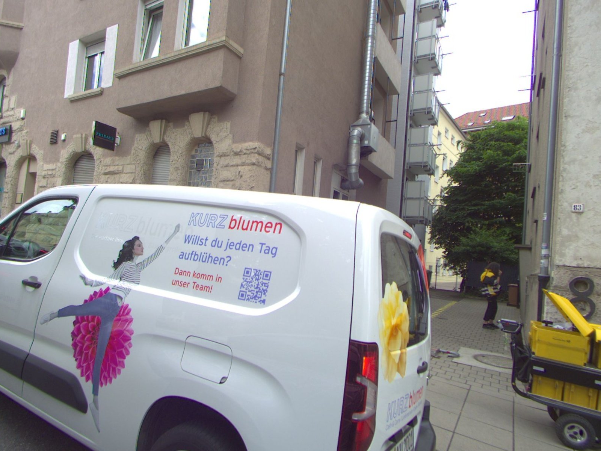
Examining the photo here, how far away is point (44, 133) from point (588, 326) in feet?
48.2

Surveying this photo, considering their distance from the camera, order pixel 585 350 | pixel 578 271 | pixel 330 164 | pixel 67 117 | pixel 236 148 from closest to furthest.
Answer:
1. pixel 585 350
2. pixel 578 271
3. pixel 236 148
4. pixel 330 164
5. pixel 67 117

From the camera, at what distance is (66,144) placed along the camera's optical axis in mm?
11335

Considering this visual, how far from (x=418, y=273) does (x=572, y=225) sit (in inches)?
159

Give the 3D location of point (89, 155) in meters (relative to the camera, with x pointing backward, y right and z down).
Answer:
(-11.16, -6.54, -2.07)

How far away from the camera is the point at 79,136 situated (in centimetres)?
1080

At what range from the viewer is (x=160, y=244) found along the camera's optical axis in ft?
6.88

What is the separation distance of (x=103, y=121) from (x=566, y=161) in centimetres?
1083

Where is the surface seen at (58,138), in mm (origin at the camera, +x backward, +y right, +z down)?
(-11605, -7809, -2709)

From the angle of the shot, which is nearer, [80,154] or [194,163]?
[194,163]

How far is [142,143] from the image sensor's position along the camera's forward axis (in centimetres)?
952

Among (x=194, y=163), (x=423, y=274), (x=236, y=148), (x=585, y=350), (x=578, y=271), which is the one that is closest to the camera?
(x=423, y=274)

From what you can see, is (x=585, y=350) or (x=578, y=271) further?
(x=578, y=271)

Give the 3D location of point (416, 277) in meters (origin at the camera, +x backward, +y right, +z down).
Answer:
(-2.12, 0.64, 0.29)

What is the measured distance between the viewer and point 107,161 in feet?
33.4

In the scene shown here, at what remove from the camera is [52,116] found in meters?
12.0

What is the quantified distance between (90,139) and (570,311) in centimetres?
1175

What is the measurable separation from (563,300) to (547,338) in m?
0.40

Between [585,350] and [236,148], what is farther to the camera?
[236,148]

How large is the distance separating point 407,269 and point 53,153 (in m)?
13.2

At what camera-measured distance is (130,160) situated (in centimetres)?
973

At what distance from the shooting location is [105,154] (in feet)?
33.8

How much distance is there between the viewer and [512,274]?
18.1 m
